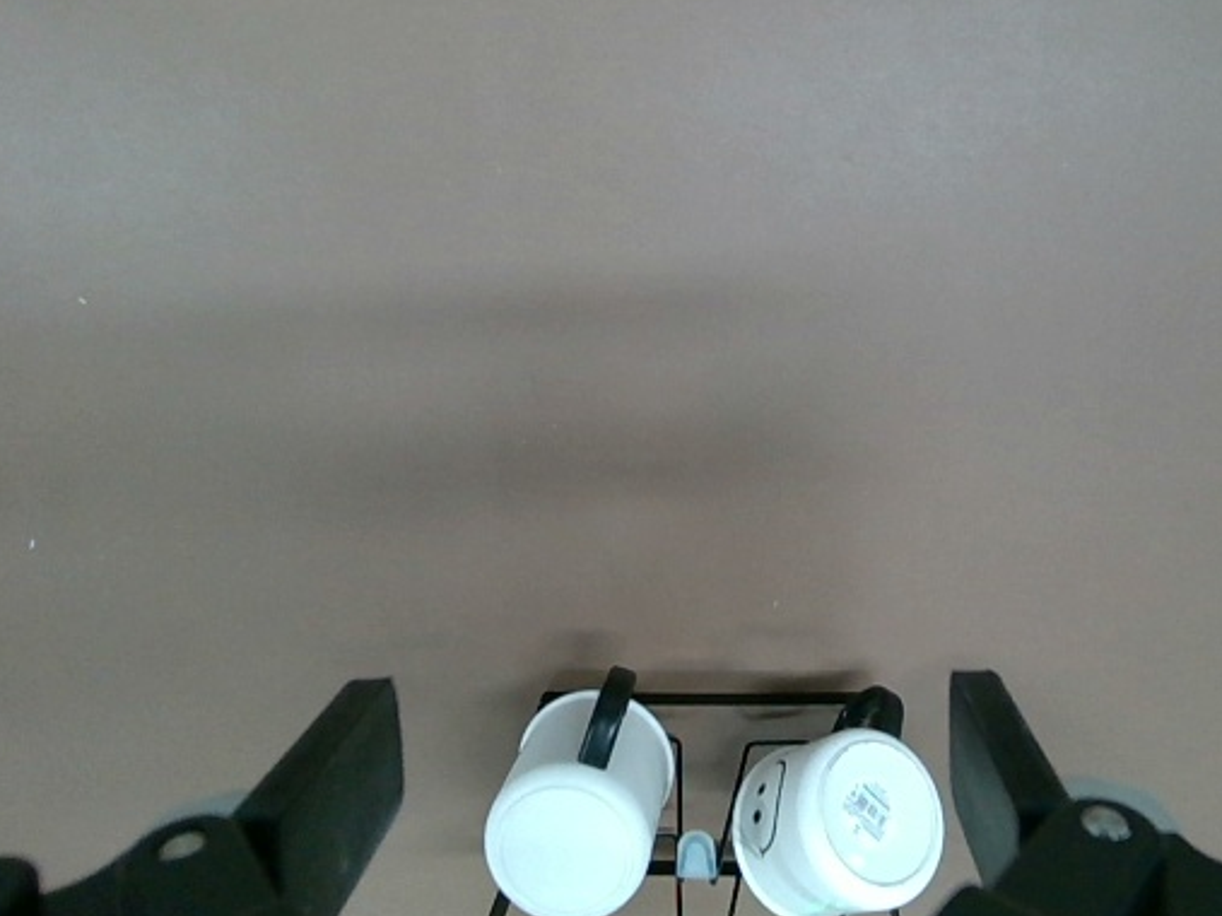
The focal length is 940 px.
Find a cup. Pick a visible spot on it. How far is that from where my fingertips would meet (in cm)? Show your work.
Where the fingertips would meet: at (677, 690), depth: about 16.4 cm
Cup: at (574, 815), depth: about 46.4 cm
Ahead = object depth - fingertip depth = 46.4 - 16.4 = 30.0 cm
Right of the fingertips: about -7.1 cm
Down from the fingertips: about 17.3 cm
Distance = sqrt(ahead^2 + right^2 + down^2) = sqrt(30.0^2 + (-7.1)^2 + 17.3^2) = 35.4 cm
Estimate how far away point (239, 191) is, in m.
0.572
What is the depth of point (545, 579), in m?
0.612
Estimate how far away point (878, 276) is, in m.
0.570
